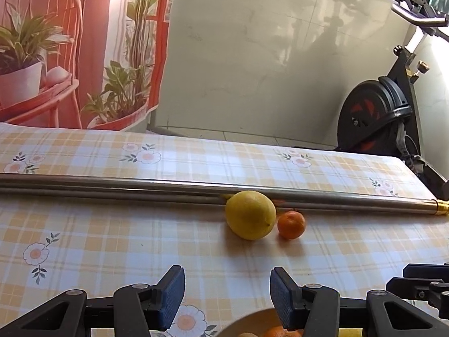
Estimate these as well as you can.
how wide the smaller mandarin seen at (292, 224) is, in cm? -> roughly 3.7 centimetres
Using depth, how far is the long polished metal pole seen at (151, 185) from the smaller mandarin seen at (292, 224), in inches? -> Roughly 7.0 inches in a straight line.
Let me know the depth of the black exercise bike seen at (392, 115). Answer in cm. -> I'd estimate 107.5 centimetres.
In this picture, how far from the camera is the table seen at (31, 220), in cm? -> I'd estimate 30.7 centimetres.
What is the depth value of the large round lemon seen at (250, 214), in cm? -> Roughly 33.2 centimetres from the viewpoint.
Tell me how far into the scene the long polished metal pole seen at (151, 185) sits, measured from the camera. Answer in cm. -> The long polished metal pole seen at (151, 185) sits about 36.2 centimetres away.
